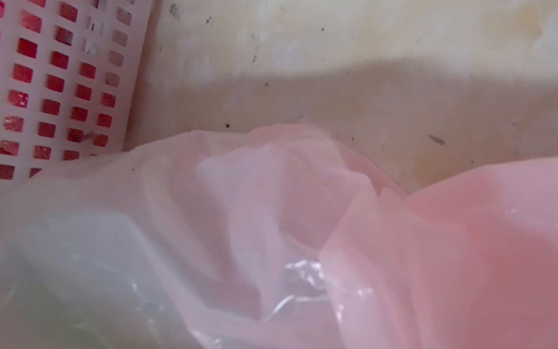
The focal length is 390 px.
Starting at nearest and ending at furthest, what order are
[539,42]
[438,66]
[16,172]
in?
[539,42] → [438,66] → [16,172]

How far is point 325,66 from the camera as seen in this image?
6.94 inches

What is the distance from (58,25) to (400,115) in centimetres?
16.0

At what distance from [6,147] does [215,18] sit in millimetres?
109

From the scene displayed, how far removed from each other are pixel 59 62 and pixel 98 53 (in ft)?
0.064

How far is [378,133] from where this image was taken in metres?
0.153

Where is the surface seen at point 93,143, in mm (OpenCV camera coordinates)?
(-93, -13, 241)

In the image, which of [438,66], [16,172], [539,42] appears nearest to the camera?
[539,42]

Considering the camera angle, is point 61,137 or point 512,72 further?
point 61,137

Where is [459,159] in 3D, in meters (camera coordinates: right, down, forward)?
(0.063, -0.005, 0.129)

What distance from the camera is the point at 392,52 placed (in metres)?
0.155

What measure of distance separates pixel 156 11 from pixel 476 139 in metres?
0.202

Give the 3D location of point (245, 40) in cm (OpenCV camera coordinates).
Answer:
(-1.3, -5.9, 21.2)

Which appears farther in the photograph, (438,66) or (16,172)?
(16,172)

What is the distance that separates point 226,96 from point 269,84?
0.028 m

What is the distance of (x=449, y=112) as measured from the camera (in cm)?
13.5

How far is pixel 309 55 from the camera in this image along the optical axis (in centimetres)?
18.3

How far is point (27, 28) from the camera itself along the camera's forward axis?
0.205 meters

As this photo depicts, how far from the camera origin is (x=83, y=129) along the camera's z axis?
0.770 feet

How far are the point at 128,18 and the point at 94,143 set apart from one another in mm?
64

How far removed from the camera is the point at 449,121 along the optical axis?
13.4 centimetres

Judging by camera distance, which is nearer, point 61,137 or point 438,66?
point 438,66

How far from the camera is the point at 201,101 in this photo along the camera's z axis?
8.93 inches
